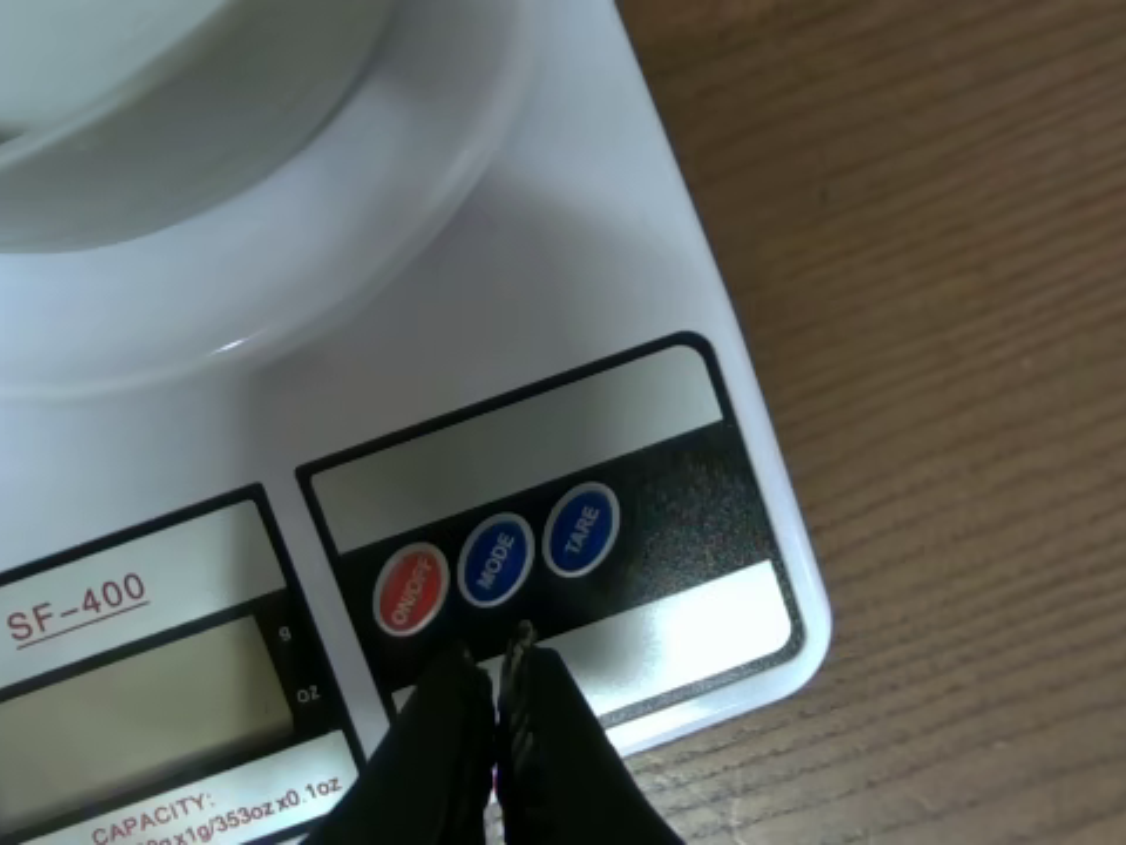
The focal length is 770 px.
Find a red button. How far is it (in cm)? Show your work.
Position in the image: (411, 590)
Endpoints: (411, 545), (411, 634)
Size in the image = 634 − 545 = 89 px
Physical size ≈ 1.4 cm
Depth = focal length × physical size / size in the image = 770 × 1.4 / 89 = 12.1 cm
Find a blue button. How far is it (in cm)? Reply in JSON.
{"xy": [498, 559], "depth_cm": 12.0}
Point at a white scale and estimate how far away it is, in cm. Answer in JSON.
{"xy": [681, 353], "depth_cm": 12.0}
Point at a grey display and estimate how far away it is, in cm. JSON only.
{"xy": [118, 719], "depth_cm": 12.0}
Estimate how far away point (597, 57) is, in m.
0.121
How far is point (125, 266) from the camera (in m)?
0.110
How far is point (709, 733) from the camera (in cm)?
13.5
